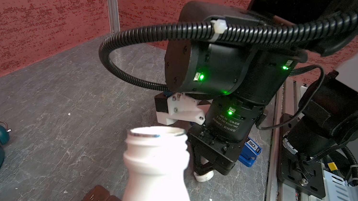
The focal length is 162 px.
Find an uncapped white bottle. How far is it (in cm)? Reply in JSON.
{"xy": [155, 179], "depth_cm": 6.4}
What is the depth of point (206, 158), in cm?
21.0
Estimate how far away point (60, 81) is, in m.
0.472
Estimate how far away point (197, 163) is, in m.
0.273
